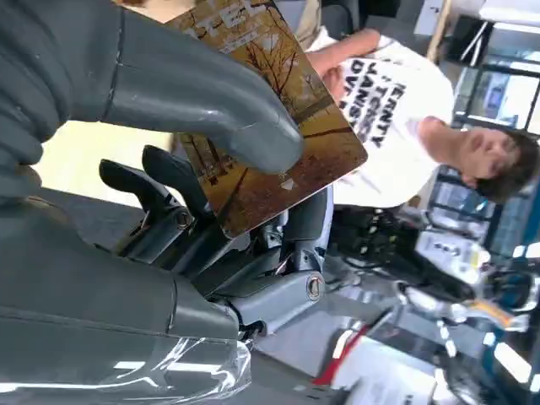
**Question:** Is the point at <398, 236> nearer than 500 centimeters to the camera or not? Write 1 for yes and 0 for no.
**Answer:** 1

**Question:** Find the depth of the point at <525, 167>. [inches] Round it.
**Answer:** That's 36 inches.

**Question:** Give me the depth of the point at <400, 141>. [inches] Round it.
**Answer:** Approximately 43 inches.

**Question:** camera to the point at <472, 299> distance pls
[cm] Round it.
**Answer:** Roughly 182 centimeters from the viewpoint.

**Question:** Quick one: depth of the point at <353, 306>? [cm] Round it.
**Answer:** The point at <353, 306> sits about 323 centimeters away.

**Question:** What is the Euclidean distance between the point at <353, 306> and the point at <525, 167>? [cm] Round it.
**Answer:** Approximately 253 centimeters.

